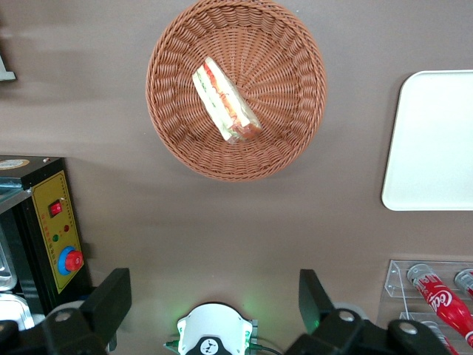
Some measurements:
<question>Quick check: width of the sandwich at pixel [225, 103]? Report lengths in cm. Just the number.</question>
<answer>5.6</answer>
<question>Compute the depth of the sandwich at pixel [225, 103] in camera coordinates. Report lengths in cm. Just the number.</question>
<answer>42.7</answer>
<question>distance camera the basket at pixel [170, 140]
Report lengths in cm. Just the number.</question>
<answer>50.3</answer>
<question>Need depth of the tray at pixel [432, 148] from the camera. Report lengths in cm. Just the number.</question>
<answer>53.9</answer>
